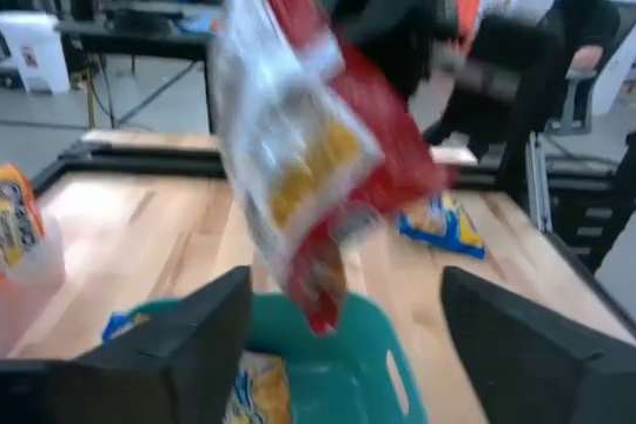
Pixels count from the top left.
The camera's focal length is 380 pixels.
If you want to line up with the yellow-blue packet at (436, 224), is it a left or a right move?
Right
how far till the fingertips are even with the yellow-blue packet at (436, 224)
36.0 cm
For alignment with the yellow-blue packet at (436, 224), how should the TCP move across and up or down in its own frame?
Right by 14.6 cm, then down by 12.2 cm
